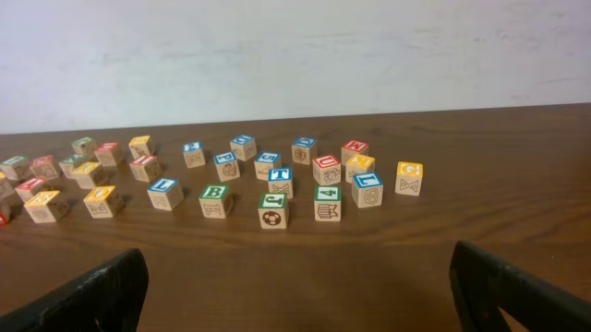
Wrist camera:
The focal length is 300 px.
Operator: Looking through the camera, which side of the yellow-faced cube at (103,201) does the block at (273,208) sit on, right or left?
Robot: right
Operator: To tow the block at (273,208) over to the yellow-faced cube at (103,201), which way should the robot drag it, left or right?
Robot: left
